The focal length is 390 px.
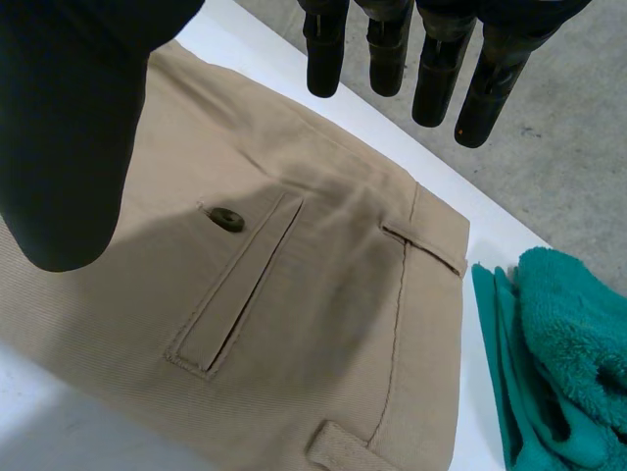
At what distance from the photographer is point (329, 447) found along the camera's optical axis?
0.510 feet

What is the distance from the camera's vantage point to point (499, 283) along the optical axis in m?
0.338

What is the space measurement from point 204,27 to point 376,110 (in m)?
0.291

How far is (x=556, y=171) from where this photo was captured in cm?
55.1

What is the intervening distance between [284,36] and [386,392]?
25.00 inches

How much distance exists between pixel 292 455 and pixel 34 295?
0.382ft

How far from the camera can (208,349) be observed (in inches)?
6.16

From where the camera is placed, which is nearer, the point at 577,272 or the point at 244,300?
the point at 244,300

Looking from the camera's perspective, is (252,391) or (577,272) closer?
(252,391)

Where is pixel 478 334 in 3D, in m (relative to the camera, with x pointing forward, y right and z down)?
(0.287, 0.126, 0.076)

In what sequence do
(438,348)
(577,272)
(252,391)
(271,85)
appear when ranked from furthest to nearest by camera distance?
1. (271,85)
2. (577,272)
3. (438,348)
4. (252,391)

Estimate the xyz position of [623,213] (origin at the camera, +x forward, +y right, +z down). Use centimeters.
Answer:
(53.4, 43.8, -2.7)

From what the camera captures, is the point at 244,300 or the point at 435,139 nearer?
the point at 244,300

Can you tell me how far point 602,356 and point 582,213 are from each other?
17.27 inches

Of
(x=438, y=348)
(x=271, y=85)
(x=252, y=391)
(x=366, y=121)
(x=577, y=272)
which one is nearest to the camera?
(x=252, y=391)

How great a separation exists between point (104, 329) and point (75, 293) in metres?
0.017

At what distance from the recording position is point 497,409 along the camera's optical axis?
235mm

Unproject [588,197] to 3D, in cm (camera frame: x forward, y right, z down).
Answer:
(54.6, 39.7, -4.9)

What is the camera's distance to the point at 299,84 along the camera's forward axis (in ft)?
1.663

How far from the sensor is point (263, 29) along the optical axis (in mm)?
633

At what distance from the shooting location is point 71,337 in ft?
0.463

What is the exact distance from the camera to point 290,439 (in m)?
0.154

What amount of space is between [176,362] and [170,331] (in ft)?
0.043
